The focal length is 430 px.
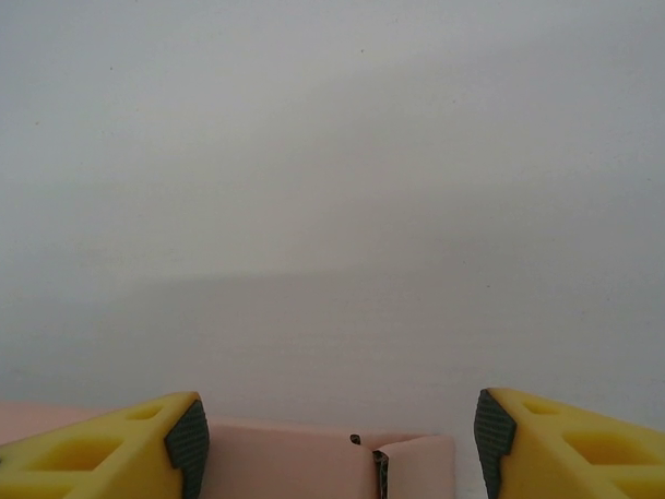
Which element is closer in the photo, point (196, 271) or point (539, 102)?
point (539, 102)

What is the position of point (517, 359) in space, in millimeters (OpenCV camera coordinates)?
(75, 45, 172)

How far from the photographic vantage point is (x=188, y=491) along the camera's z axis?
8.4 cm

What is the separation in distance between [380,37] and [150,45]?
207 millimetres

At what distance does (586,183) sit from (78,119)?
1.226 ft

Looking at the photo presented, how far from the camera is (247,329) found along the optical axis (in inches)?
8.80

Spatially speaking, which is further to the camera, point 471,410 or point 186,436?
point 471,410

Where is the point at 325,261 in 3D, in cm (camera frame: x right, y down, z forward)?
(-0.3, 0.6, 22.0)

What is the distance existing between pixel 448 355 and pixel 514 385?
29mm

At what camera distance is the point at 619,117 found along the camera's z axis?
0.189 metres

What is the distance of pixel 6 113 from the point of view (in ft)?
1.330

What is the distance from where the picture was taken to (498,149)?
20.6cm

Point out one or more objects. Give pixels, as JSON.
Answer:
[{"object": "box", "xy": [306, 470]}]

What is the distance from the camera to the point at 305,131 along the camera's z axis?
0.256 metres

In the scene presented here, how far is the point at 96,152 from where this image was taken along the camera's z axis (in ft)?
1.078

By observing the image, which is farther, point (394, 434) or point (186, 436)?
point (394, 434)

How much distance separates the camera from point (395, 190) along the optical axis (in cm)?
21.9

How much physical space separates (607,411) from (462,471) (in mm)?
59
